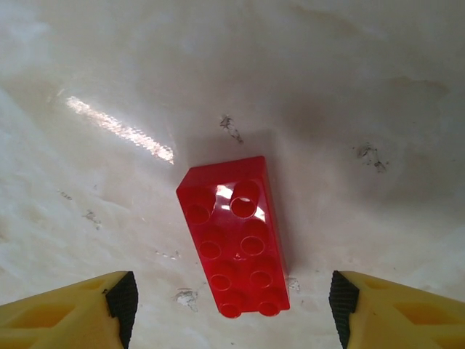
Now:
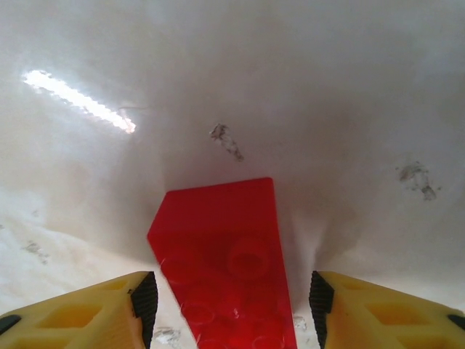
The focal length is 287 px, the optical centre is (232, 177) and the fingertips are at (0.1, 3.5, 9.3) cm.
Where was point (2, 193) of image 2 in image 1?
[74, 171]
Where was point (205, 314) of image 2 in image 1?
[216, 250]
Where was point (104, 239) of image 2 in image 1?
[143, 207]
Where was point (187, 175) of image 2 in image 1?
[203, 155]
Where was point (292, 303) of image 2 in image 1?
[286, 265]
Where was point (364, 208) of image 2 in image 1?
[333, 179]
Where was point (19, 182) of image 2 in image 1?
[86, 163]
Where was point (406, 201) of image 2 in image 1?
[364, 173]
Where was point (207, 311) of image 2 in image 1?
[217, 247]
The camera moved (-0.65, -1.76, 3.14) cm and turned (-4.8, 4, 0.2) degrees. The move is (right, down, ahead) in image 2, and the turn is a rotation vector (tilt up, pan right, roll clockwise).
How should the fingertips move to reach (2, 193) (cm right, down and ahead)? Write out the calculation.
Match in image 1: (74, 171)
Lens distortion: small
With the camera's turn undone = (74, 171) rotated by (4.8, -4, -0.2) degrees = (46, 147)
Parallax in y = 147 - 193 = -46 px
Pixels from centre = 147 - 177 = -30 px
Depth = (focal length * move down - pixels from centre * move ahead) / parallax = (287 * (-1.76) - (-30) * 3.14) / (-46) = (-505.12 - (-94.2)) / (-46) = -410.92 / (-46) = 8.9 cm
Right of the camera = (x - centre x) * depth / focal length = (2 - 232) * 8.9 / 287 = -7.1 cm
Down from the camera = (y - centre y) * depth / focal length = (193 - 177) * 8.9 / 287 = 0.5 cm
Offset = (right, down, depth) - fingertips = (-7.1, 0.5, 8.9) - (0.1, 3.5, 9.3) = (-7.2, -3.0, -0.4) cm
Between the fingers? no
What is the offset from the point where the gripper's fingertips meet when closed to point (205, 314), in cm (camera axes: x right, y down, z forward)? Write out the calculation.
Match in image 1: (216, 250)
Lens distortion: small
With the camera's turn undone = (216, 250) rotated by (4.8, -4, -0.2) degrees = (196, 225)
Parallax in y = 225 - 314 = -89 px
Pixels from centre = 225 - 177 = 48 px
Depth = (focal length * move down - pixels from centre * move ahead) / parallax = (287 * (-1.76) - 48 * 3.14) / (-89) = (-505.12 - 150.72) / (-89) = -655.84 / (-89) = 7.4 cm
Right of the camera = (x - centre x) * depth / focal length = (205 - 232) * 7.4 / 287 = -0.7 cm
Down from the camera = (y - centre y) * depth / focal length = (314 - 177) * 7.4 / 287 = 3.5 cm
Offset = (right, down, depth) - fingertips = (-0.7, 3.5, 7.4) - (0.1, 3.5, 9.3) = (-0.8, 0.0, -1.9) cm
Between the fingers? yes
